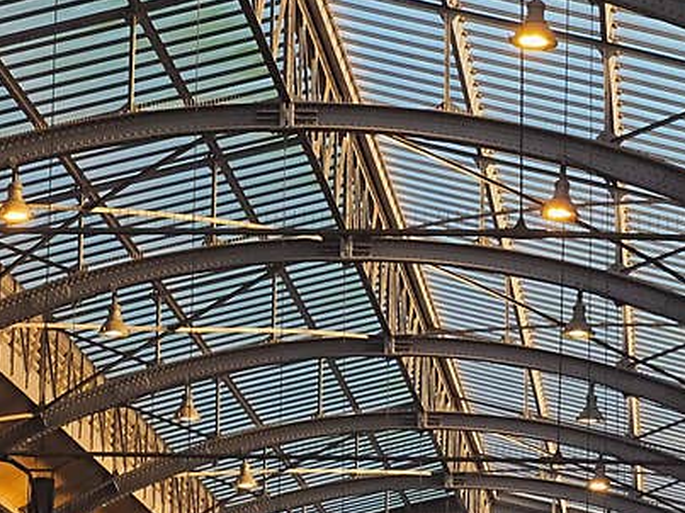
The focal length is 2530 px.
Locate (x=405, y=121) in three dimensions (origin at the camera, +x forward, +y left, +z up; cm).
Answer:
(3742, -93, 200)

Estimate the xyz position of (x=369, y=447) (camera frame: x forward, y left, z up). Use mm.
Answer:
(73517, -783, -5544)

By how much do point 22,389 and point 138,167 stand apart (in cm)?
864

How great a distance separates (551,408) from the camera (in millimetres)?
64258

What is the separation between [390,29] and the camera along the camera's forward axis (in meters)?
39.9

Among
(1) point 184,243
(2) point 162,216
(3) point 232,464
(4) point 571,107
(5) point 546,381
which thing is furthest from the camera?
(3) point 232,464

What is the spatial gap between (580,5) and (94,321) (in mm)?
20421

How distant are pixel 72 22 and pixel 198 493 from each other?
35692 mm

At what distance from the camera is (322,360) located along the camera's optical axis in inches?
2284

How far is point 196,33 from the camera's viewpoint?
3939 centimetres

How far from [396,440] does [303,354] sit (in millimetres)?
22757

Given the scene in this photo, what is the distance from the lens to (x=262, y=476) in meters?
71.0

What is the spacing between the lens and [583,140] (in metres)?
37.5

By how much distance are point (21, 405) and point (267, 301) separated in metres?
5.79

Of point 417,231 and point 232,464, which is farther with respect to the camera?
point 232,464

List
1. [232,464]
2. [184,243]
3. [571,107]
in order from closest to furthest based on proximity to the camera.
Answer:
[571,107] < [184,243] < [232,464]

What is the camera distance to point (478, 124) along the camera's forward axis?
37497mm

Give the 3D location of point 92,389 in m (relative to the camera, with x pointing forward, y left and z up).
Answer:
(53.18, 5.27, -2.82)

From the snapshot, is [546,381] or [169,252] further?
[546,381]

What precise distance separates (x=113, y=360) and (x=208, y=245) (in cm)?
1115

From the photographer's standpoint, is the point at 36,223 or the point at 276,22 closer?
the point at 276,22

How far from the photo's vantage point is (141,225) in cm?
4881

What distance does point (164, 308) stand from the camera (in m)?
53.5
